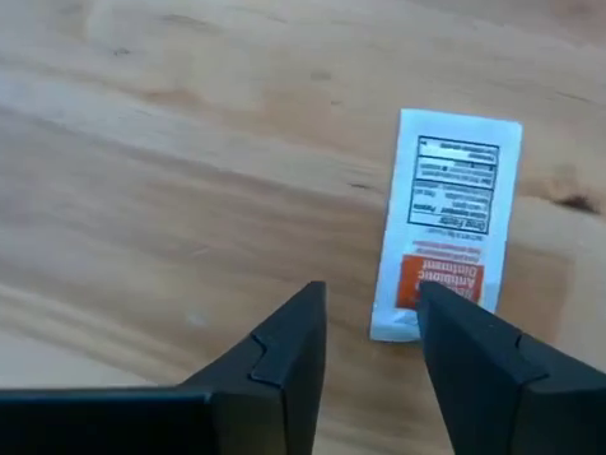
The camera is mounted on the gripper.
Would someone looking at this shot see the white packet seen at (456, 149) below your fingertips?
No.
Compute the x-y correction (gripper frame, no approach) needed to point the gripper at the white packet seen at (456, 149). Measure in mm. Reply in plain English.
The alignment correction needed for the white packet seen at (456, 149) in the end effector's frame is 24 mm right and 34 mm up.
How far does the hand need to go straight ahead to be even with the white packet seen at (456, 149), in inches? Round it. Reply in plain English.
Depth-wise, along the approach, the white packet seen at (456, 149) lies in front of the fingers by 1 in.
